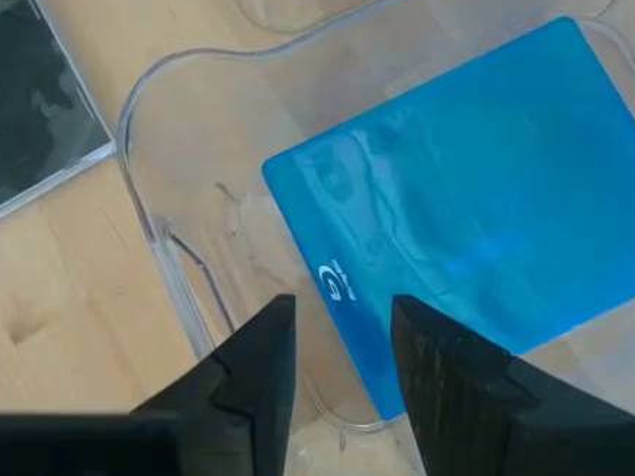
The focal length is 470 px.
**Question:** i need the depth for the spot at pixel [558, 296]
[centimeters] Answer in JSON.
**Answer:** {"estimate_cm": 23.7}

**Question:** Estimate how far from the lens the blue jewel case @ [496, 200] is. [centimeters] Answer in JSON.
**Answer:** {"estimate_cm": 24.2}

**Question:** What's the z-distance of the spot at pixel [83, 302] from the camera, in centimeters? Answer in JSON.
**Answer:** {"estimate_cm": 23.8}

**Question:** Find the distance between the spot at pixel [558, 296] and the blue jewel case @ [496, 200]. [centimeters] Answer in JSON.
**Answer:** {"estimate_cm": 5.6}

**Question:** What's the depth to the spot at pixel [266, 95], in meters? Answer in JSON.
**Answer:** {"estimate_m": 0.254}

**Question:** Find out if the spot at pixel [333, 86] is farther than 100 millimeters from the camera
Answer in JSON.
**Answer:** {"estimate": true}

